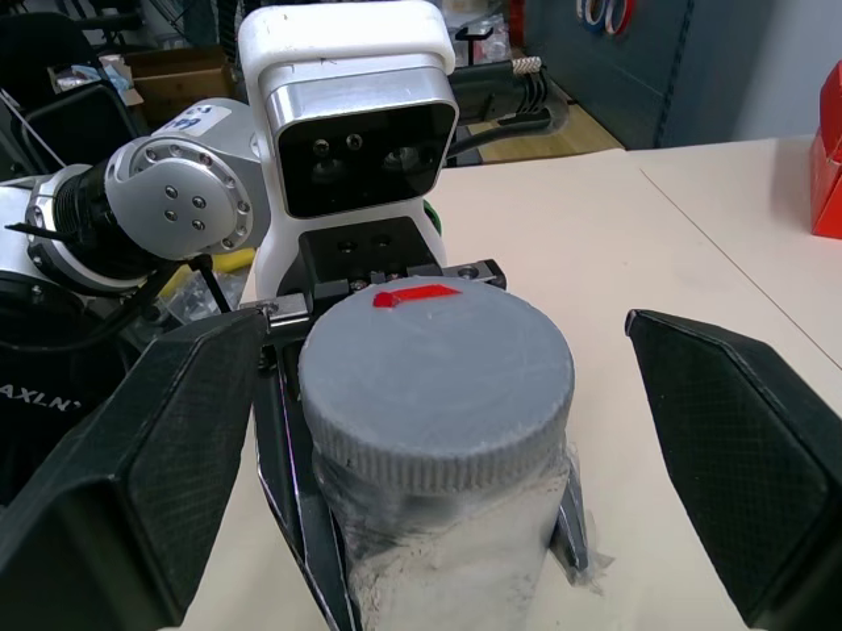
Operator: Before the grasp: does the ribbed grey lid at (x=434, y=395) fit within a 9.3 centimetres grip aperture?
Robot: Yes
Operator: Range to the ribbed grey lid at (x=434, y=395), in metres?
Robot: 0.079
